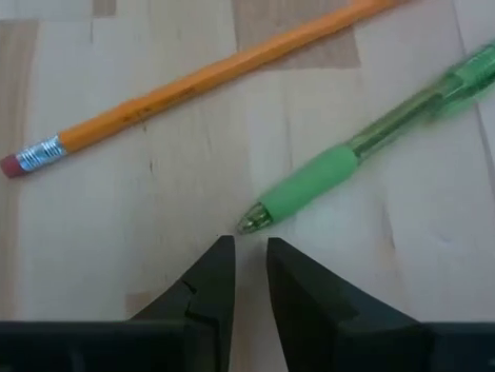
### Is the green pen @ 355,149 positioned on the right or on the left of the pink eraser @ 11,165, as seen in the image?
right

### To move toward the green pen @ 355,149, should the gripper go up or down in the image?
up

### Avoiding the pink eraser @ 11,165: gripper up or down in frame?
down

